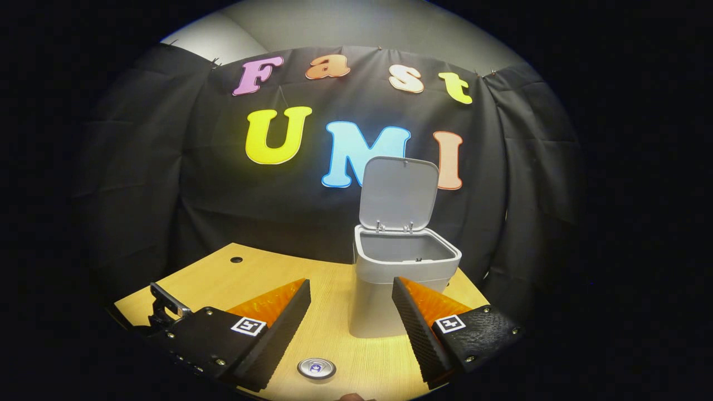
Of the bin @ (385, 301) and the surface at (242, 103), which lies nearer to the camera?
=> The bin @ (385, 301)
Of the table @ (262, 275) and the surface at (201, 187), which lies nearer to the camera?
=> The table @ (262, 275)
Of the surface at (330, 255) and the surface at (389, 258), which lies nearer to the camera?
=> The surface at (389, 258)
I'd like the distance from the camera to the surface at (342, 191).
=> 0.701 m
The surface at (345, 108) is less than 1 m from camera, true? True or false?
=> True
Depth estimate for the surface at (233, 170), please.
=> 0.644 m
